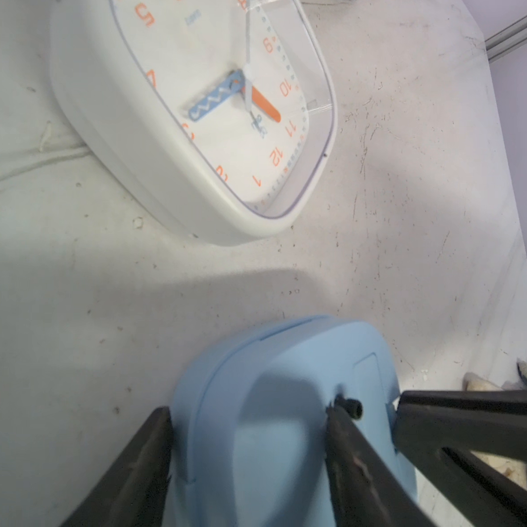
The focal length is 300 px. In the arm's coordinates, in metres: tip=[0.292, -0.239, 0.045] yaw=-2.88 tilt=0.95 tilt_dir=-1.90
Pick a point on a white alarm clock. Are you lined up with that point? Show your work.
White alarm clock: at (162, 59)
Spot straight below the gripper: (252, 425)
Error right in the image ≈ -0.044 m
Error up in the image ≈ 0.097 m
Image right, in the arm's axes = (cos(yaw), sin(yaw)) = (cos(-2.88), sin(-2.88)) = (-0.966, -0.259)
Image up, in the arm's axes = (-sin(yaw), cos(yaw)) = (0.259, -0.966)
Move = error right × image right + error up × image up = -0.044 × (-0.966, -0.259) + 0.097 × (0.259, -0.966) = (0.068, -0.082) m
New position = tip + move = (0.292, -0.239) + (0.068, -0.082) = (0.360, -0.321) m
Length of the move = √(0.068² + (-0.082)²) = 0.107 m
Lined up (within 0.02 m)? 0.107 ≥ 0.02, so no
